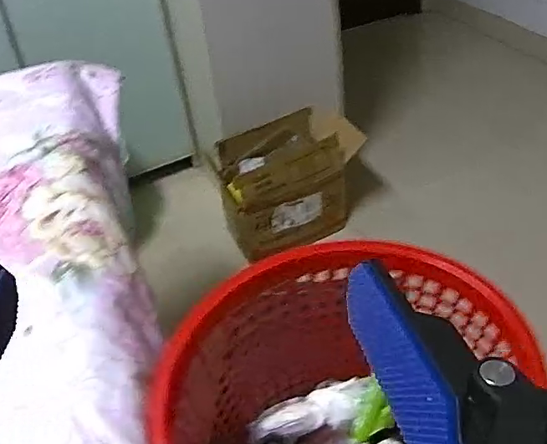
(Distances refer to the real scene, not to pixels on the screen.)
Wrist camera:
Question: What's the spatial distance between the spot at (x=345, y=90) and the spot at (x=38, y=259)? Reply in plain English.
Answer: About 156.7 centimeters.

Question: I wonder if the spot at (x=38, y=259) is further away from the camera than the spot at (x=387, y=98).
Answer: No

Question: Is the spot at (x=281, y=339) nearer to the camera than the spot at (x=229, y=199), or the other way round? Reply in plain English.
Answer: The spot at (x=281, y=339), by the look of it.

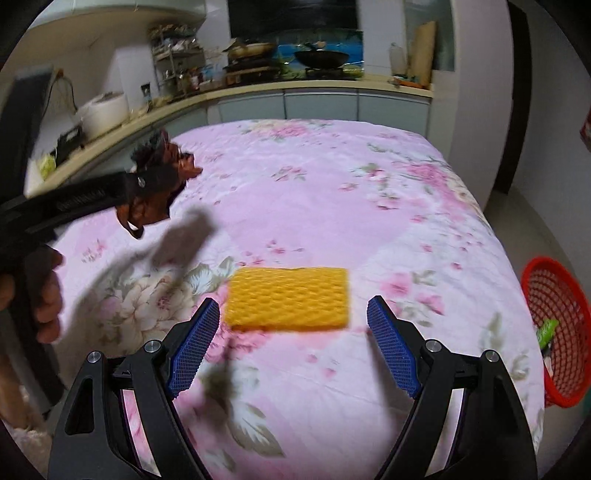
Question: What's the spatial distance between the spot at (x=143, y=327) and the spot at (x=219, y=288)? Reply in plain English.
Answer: About 7.0 centimeters.

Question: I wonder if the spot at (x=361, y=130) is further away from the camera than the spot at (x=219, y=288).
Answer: Yes

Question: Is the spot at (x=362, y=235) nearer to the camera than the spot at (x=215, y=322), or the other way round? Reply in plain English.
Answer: The spot at (x=215, y=322), by the look of it.

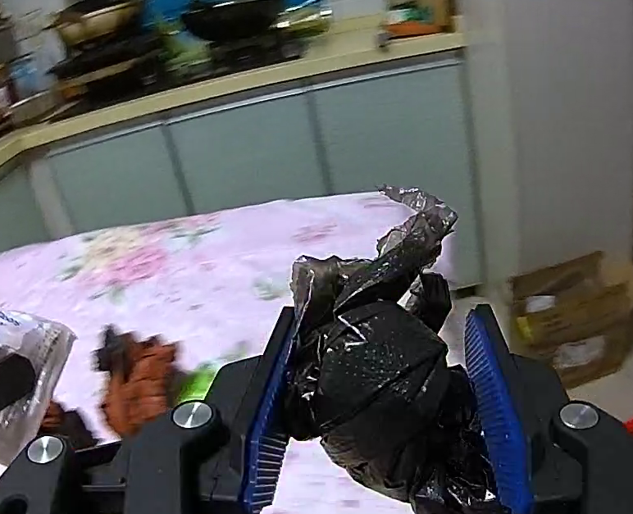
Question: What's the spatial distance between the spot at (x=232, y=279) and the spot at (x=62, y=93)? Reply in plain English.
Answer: About 144.4 centimeters.

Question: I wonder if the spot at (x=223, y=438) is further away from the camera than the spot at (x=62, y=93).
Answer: No

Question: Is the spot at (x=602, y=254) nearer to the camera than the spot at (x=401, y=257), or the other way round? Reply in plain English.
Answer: The spot at (x=401, y=257), by the look of it.

